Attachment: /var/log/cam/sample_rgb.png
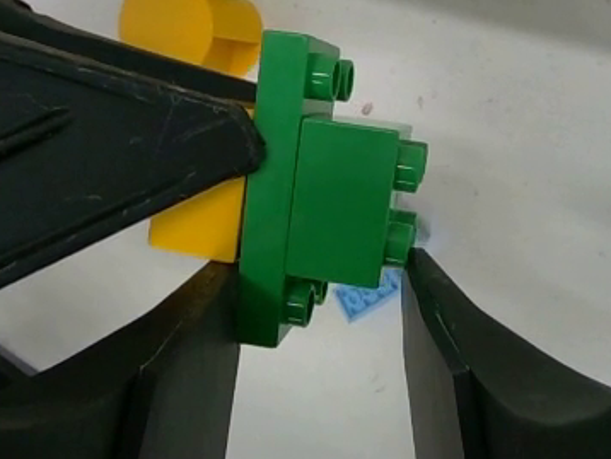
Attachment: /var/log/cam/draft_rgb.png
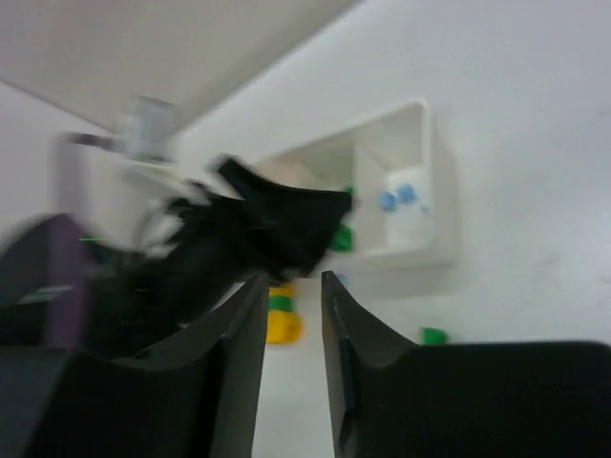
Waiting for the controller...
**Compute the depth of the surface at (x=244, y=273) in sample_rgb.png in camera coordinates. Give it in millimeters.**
About 135 mm from the camera.

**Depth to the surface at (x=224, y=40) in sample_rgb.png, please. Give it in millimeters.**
285 mm or so.

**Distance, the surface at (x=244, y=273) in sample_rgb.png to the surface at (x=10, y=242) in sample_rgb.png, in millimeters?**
I get 46 mm.

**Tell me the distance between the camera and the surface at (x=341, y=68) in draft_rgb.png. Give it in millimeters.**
Roughly 577 mm from the viewpoint.

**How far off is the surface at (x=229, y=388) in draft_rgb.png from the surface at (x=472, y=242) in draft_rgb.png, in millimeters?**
Just about 344 mm.

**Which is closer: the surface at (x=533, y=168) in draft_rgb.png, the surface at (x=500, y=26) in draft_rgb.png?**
The surface at (x=533, y=168) in draft_rgb.png is closest.

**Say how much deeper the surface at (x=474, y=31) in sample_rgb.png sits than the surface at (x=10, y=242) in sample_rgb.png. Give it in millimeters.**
103 mm.

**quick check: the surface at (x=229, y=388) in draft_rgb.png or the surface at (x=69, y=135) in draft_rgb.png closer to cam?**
Looks like the surface at (x=229, y=388) in draft_rgb.png.

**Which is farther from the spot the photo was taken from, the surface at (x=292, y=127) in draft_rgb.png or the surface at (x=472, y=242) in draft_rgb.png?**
It would be the surface at (x=292, y=127) in draft_rgb.png.

